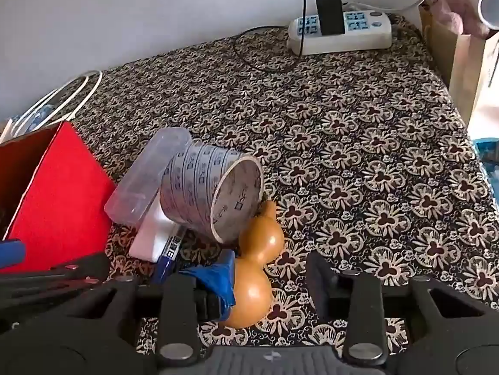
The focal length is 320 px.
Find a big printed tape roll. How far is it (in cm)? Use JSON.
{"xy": [210, 192], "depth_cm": 24.4}
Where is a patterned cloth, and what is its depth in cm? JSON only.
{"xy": [376, 178], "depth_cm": 31.2}
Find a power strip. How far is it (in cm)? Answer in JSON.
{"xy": [368, 30], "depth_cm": 43.9}
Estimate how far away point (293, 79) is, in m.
0.45
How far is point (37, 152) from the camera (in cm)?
31.0
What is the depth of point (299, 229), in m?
0.29
